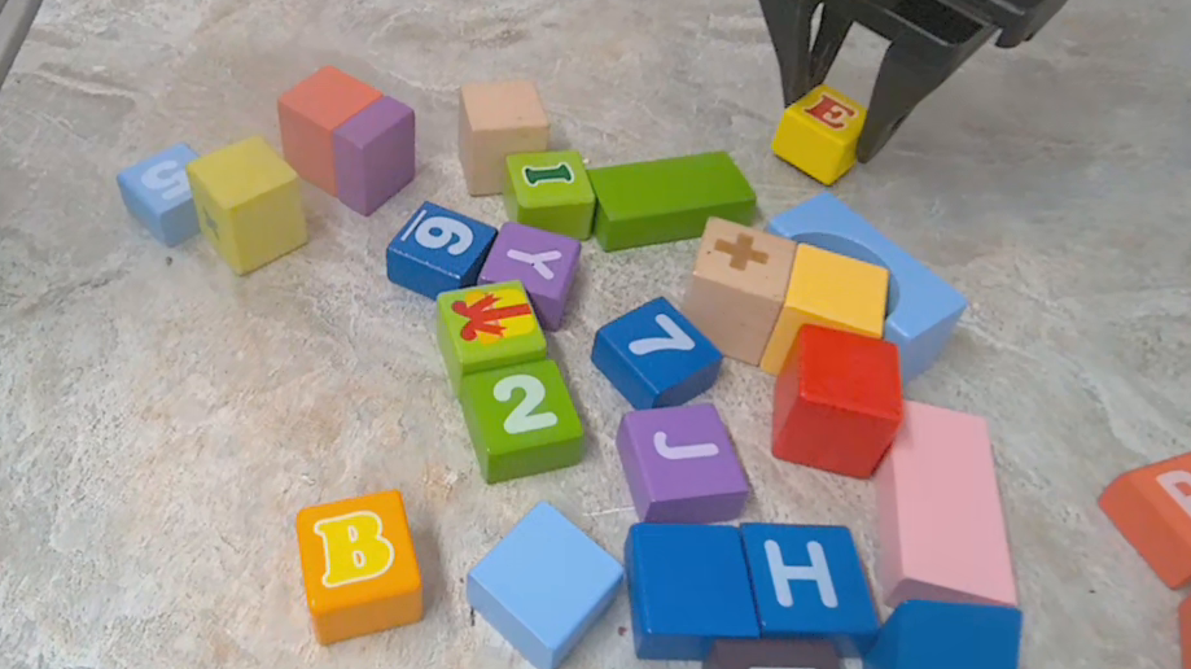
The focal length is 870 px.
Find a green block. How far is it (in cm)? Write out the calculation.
Position in the image: (660, 200)
Edges: (599, 209), (752, 188)
Apparent size = √((752 - 599)² + (209 - 188)²) = 154 px
True size ≈ 6.1 cm
Distance = focal length × true size / apparent size = 870 × 6.1 / 154 = 34.5 cm
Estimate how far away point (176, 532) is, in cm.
25.6
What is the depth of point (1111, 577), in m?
0.253
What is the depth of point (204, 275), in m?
0.325
